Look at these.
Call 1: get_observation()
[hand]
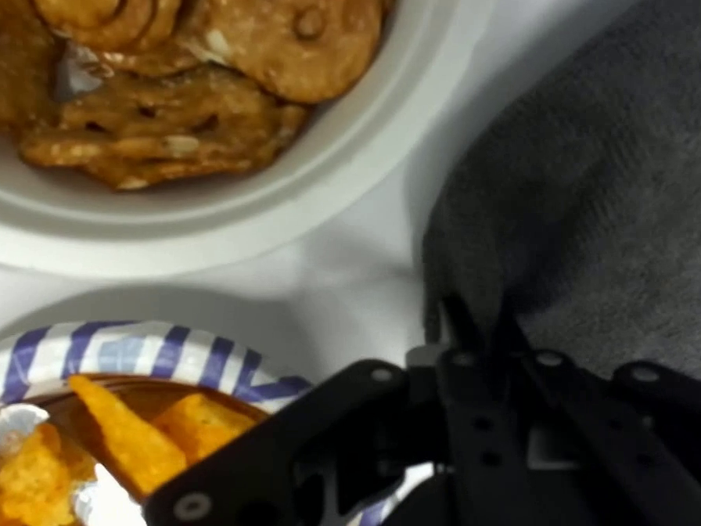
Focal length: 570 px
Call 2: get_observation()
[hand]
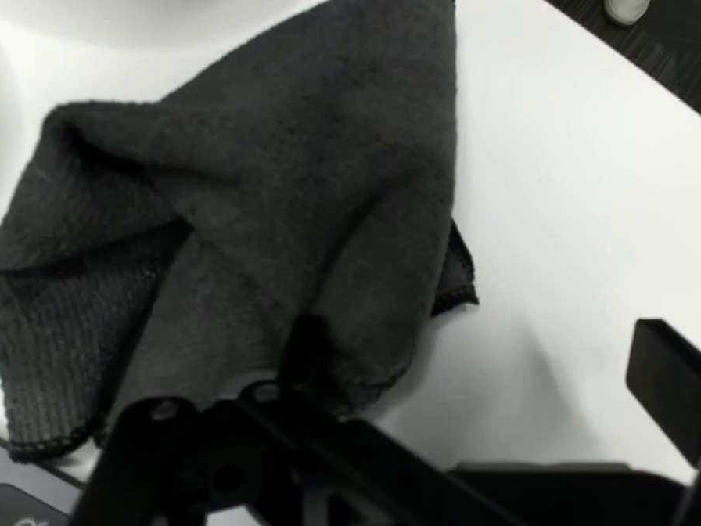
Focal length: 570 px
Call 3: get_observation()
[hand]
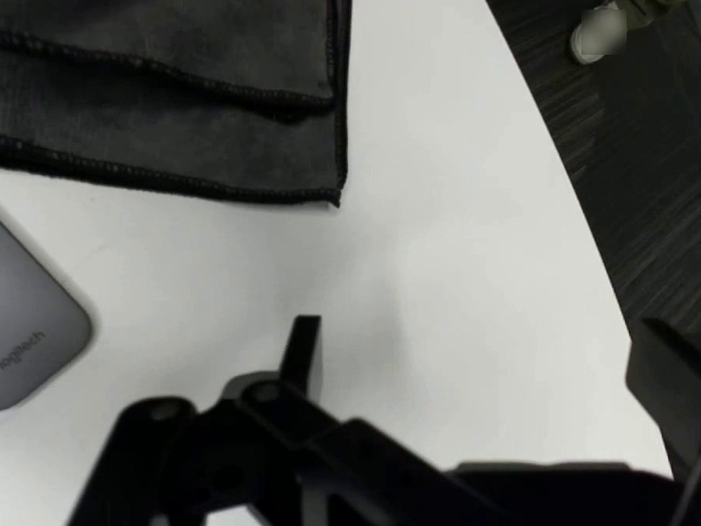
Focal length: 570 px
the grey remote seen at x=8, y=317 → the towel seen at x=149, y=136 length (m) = 0.079
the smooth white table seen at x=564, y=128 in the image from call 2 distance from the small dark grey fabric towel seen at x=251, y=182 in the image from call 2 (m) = 0.148
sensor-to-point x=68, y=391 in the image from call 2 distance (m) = 0.153
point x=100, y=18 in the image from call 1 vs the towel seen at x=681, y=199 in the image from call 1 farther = towel seen at x=681, y=199 in the image from call 1
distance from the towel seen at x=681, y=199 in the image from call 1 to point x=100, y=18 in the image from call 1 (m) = 0.162
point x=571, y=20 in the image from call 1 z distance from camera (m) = 0.172
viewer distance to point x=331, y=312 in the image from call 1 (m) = 0.177
